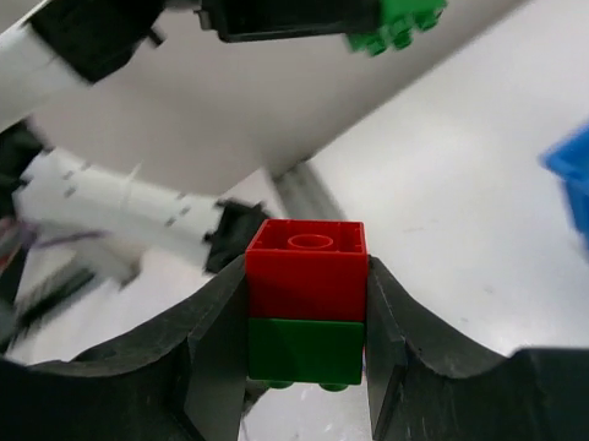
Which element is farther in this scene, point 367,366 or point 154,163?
point 154,163

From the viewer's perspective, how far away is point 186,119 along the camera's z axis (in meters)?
0.76

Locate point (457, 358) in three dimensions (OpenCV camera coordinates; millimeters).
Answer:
(25, 21, 72)

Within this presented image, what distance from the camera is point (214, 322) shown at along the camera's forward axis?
96mm

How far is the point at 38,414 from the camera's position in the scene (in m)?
0.05

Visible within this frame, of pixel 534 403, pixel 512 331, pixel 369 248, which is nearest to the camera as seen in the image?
pixel 534 403

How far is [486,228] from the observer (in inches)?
20.07

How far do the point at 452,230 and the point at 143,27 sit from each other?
0.38m

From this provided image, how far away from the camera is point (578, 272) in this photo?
425 mm

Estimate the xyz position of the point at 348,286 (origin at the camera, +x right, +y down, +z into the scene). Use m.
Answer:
(0.014, 0.017, 0.126)

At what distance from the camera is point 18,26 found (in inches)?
12.97

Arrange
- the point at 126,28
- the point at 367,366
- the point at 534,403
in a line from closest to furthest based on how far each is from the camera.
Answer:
the point at 534,403, the point at 367,366, the point at 126,28

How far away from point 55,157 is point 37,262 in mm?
723

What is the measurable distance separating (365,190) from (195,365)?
0.59 m

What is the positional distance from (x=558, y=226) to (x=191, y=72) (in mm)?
543

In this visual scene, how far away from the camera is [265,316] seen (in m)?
0.13

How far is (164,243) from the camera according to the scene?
50.9 centimetres

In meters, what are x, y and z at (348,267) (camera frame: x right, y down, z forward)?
(0.014, 0.012, 0.125)

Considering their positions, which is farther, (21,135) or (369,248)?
(369,248)

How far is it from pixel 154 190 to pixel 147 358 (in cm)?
45.5

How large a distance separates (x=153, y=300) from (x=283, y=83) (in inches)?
15.72

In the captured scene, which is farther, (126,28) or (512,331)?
(512,331)

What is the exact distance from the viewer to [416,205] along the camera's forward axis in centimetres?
58.8
